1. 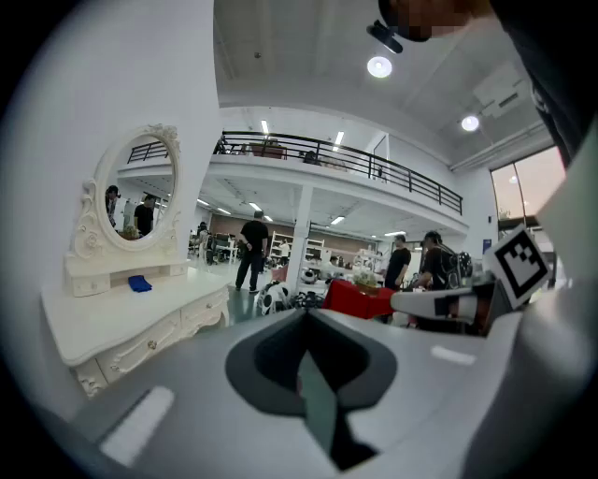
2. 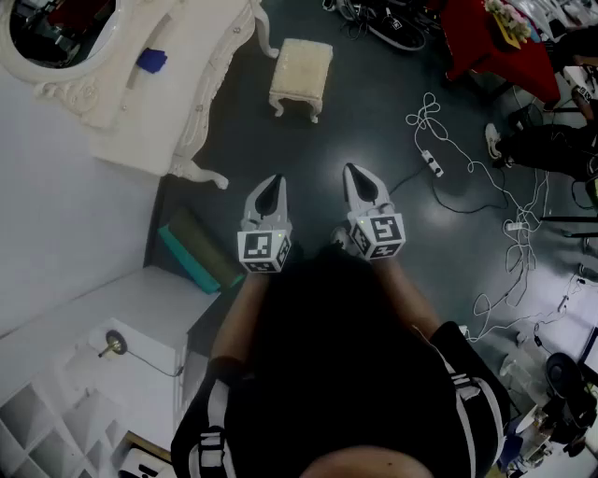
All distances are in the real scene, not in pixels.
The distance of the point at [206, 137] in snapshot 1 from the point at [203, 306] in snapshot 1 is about 3.9 feet.
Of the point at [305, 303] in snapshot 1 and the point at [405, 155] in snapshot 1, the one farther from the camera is the point at [405, 155] in snapshot 1.
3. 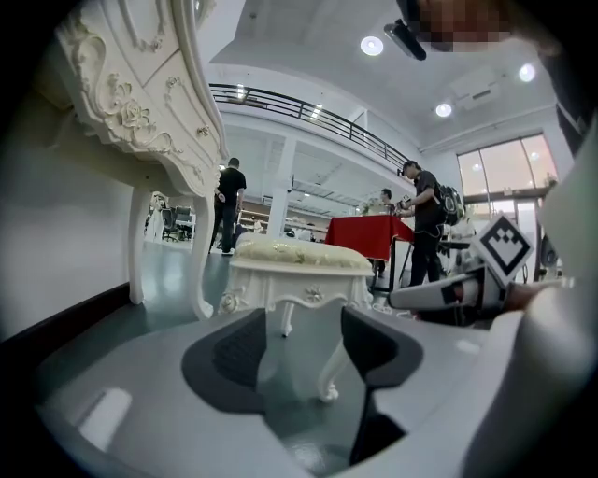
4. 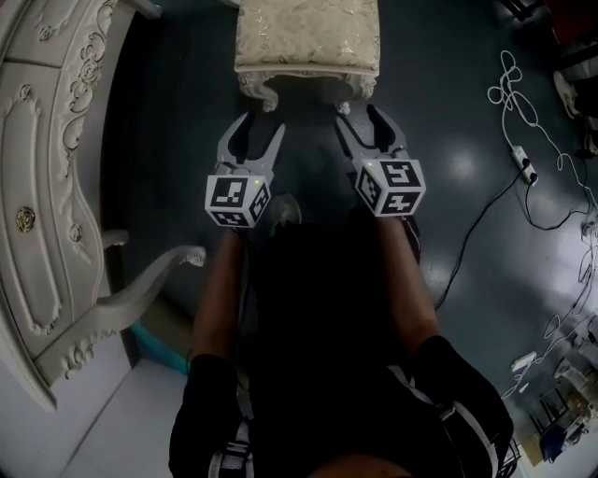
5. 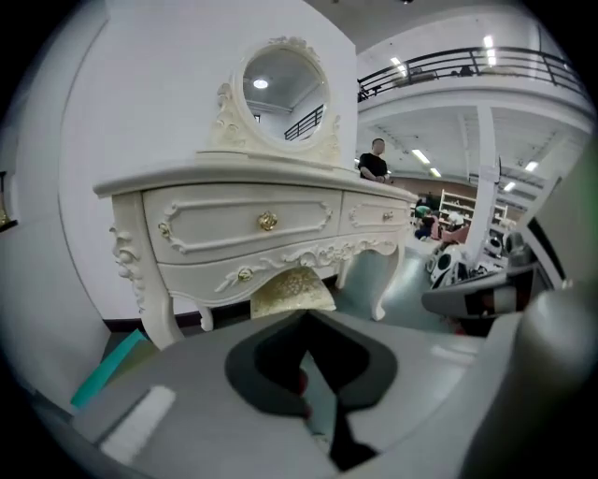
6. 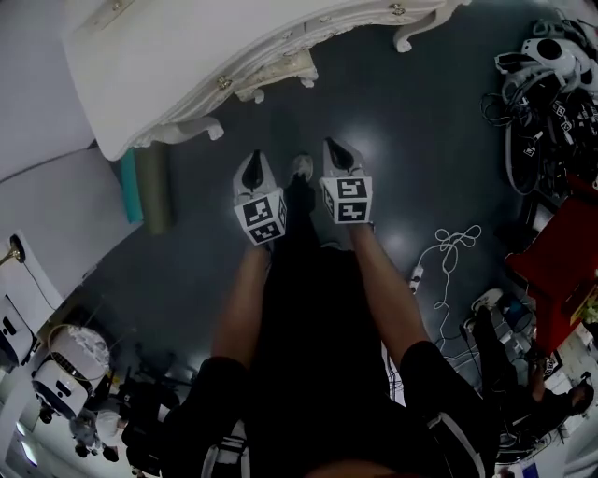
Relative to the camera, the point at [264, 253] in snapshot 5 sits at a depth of 0.9 feet.
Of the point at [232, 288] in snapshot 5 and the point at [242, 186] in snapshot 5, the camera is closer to the point at [242, 186] in snapshot 5.
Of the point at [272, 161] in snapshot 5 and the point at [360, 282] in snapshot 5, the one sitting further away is the point at [360, 282] in snapshot 5.
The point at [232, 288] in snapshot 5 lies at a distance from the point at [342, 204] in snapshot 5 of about 1.0 feet.
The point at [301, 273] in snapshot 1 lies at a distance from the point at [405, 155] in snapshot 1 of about 14.4 feet.
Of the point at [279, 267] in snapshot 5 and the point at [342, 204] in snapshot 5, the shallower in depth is the point at [279, 267] in snapshot 5.
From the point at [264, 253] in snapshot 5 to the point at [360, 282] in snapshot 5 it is 3.4 feet.
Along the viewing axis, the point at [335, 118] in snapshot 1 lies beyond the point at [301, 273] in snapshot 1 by 1.8 feet.
